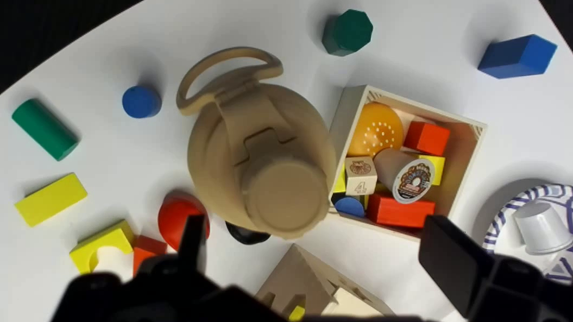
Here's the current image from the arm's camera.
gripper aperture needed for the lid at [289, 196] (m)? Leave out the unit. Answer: 0.038
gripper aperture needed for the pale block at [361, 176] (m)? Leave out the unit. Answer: 0.031
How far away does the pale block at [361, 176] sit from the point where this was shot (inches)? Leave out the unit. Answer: 16.2
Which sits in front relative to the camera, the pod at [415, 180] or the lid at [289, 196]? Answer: lid
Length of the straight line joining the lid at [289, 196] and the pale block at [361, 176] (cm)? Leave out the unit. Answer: 25.3
